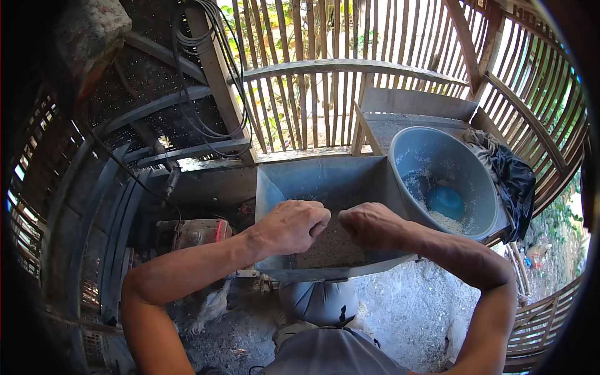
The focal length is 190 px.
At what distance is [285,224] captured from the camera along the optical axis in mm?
255

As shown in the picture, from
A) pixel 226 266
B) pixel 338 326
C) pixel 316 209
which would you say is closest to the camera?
pixel 226 266

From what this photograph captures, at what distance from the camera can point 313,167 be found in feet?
1.361

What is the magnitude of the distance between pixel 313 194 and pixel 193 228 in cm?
66.5

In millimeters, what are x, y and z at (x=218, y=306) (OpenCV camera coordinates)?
(-478, 703, 866)

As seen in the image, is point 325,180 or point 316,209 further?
point 325,180

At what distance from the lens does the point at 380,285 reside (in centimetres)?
112.8

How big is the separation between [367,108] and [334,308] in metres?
0.985

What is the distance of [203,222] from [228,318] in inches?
31.14

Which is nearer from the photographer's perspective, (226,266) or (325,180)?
(226,266)

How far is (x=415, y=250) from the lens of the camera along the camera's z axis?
0.772 feet

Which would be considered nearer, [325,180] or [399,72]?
[325,180]

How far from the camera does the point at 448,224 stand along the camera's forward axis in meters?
0.484

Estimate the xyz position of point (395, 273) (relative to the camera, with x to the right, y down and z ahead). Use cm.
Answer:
(68.3, 64.0, 116.1)

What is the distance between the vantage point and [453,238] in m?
0.217

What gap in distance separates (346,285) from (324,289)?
0.311 ft

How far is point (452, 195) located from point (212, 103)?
4.002 ft

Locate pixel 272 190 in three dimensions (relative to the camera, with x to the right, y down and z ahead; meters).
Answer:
(-0.062, 0.013, 0.423)

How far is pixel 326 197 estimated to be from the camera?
1.571 ft

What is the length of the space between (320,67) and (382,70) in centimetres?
32.2

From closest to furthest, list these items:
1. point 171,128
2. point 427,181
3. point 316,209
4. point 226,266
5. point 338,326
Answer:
1. point 226,266
2. point 316,209
3. point 338,326
4. point 427,181
5. point 171,128

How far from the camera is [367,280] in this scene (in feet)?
3.642

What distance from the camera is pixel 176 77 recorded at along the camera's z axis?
701 mm
